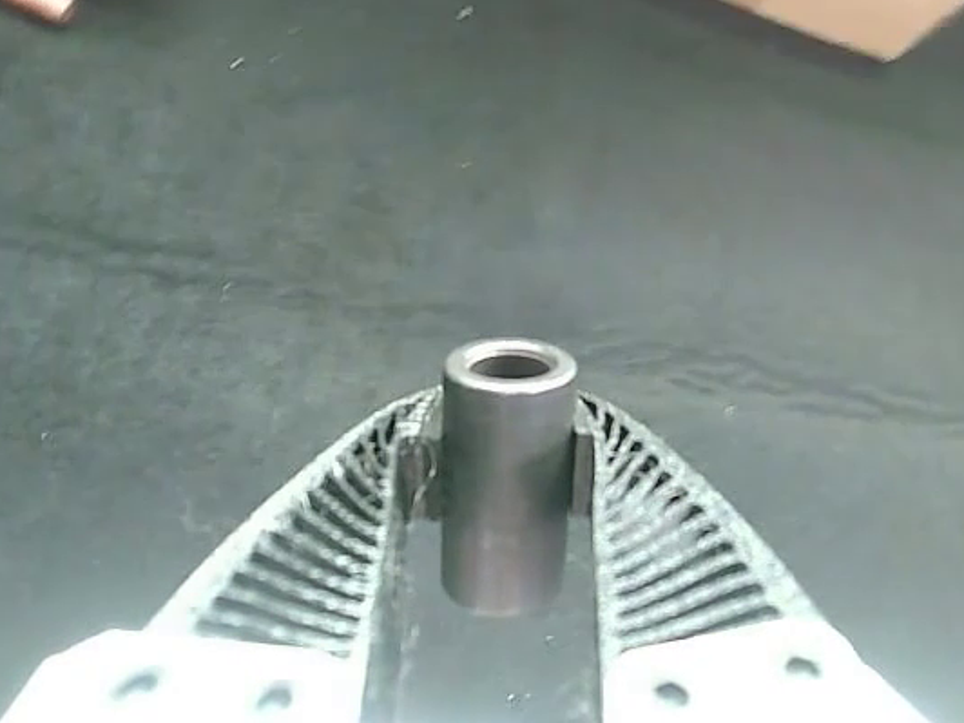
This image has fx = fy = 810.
1. What's the span of the dark grey sleeve along its longest direction? Answer in m.
around 0.04m
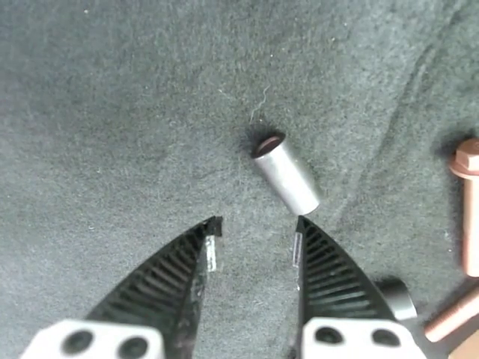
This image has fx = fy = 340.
2. What's the span of the bare sleeve along its longest direction? Answer in m.
around 0.04m
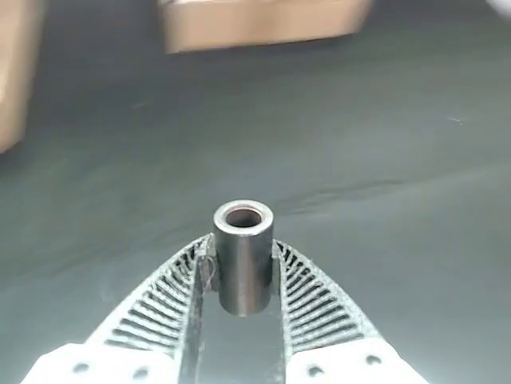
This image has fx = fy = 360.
3. What's the span of the dark grey metal sleeve along its longest direction? Answer in m.
around 0.04m
